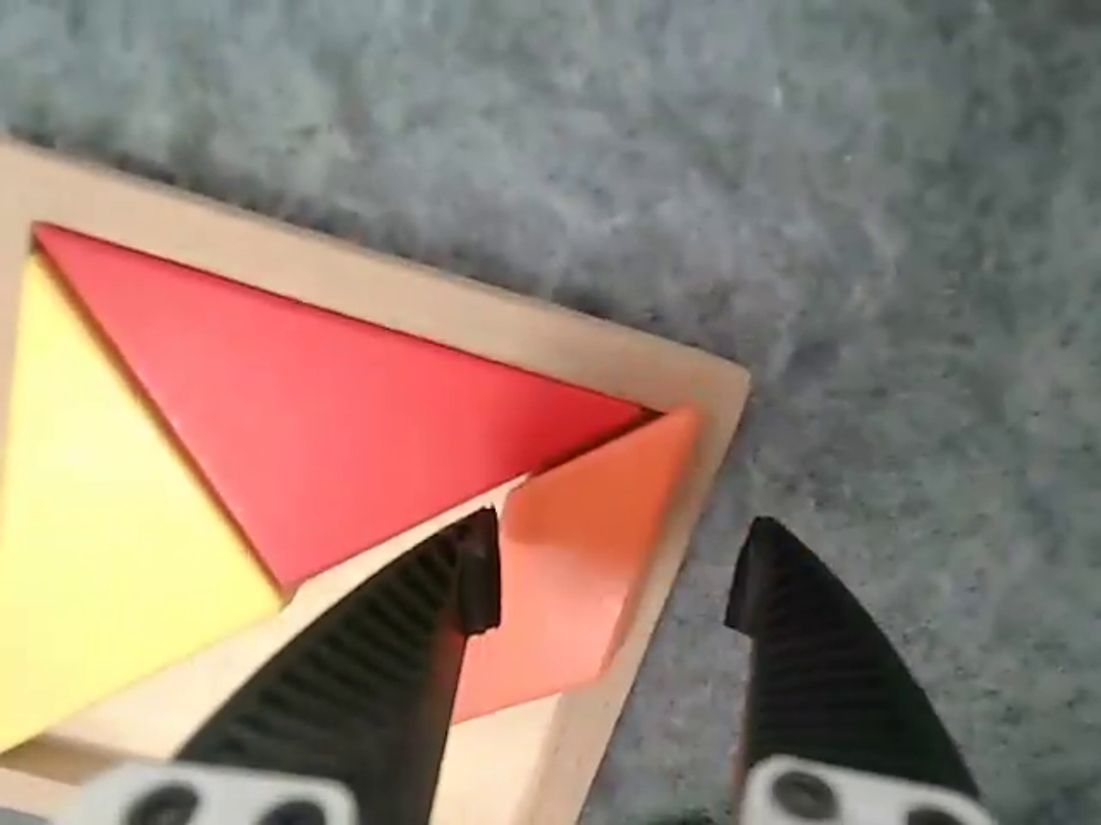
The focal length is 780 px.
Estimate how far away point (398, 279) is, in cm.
12.0
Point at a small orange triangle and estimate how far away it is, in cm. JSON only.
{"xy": [582, 525], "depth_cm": 12.9}
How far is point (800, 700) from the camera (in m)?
0.088
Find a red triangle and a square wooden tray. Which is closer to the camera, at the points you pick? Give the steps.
Red triangle: pixel (334, 428), depth: about 12.7 cm
Square wooden tray: pixel (522, 763), depth: about 15.4 cm
Depths: 12.7 < 15.4
Answer: red triangle
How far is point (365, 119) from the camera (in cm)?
12.3
